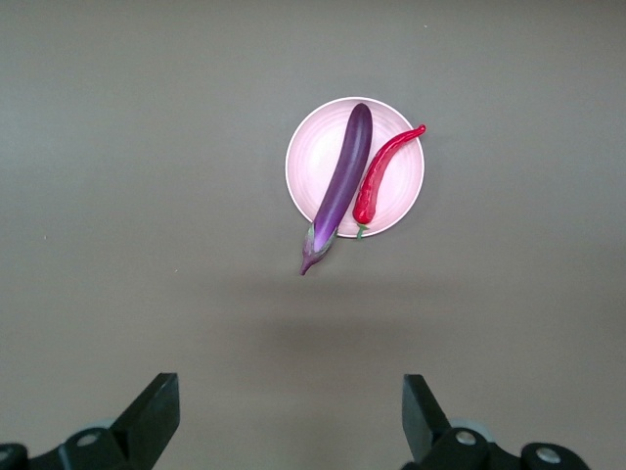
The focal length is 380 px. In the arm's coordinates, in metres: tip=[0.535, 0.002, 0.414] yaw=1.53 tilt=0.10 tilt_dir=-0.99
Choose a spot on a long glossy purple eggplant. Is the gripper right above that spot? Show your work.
Long glossy purple eggplant: at (320, 237)
Spot straight below the gripper: (330, 244)
Gap right in the image: about -0.013 m
Gap up in the image: about 0.011 m
Image right, in the arm's axes = (cos(yaw), sin(yaw)) = (cos(1.53), sin(1.53)) = (0.041, 0.999)
Image up, in the arm's axes = (-sin(yaw), cos(yaw)) = (-0.999, 0.041)
Move = gap right * image right + gap up * image up = -0.013 * (0.041, 0.999) + 0.011 * (-0.999, 0.041) = (-0.012, -0.013) m
New position = tip + move = (0.535, 0.002) + (-0.012, -0.013) = (0.523, -0.011) m
Length of the move = sqrt((-0.012)^2 + (-0.013)^2) = 0.018 m
Lined up (within 0.02 m)? 0.018 < 0.02, so yes
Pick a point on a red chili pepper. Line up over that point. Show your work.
Red chili pepper: at (364, 211)
Spot straight below the gripper: (330, 244)
Gap right in the image: about 0.049 m
Gap up in the image: about 0.046 m
Image right, in the arm's axes = (cos(yaw), sin(yaw)) = (cos(1.53), sin(1.53)) = (0.041, 0.999)
Image up, in the arm's axes = (-sin(yaw), cos(yaw)) = (-0.999, 0.041)
Move = gap right * image right + gap up * image up = 0.049 * (0.041, 0.999) + 0.046 * (-0.999, 0.041) = (-0.044, 0.051) m
New position = tip + move = (0.535, 0.002) + (-0.044, 0.051) = (0.491, 0.053) m
Length of the move = sqrt((-0.044)^2 + 0.051^2) = 0.067 m
Lined up to begin with (within 0.02 m)? 0.067 >= 0.02, so no
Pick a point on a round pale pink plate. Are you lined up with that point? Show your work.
Round pale pink plate: at (316, 142)
Spot straight below the gripper: (330, 244)
Gap right in the image: about -0.020 m
Gap up in the image: about 0.145 m
Image right, in the arm's axes = (cos(yaw), sin(yaw)) = (cos(1.53), sin(1.53)) = (0.041, 0.999)
Image up, in the arm's axes = (-sin(yaw), cos(yaw)) = (-0.999, 0.041)
Move = gap right * image right + gap up * image up = -0.020 * (0.041, 0.999) + 0.145 * (-0.999, 0.041) = (-0.146, -0.014) m
New position = tip + move = (0.535, 0.002) + (-0.146, -0.014) = (0.389, -0.012) m
Length of the move = sqrt((-0.146)^2 + (-0.014)^2) = 0.147 m
Lined up (within 0.02 m)? 0.147 >= 0.02, so no
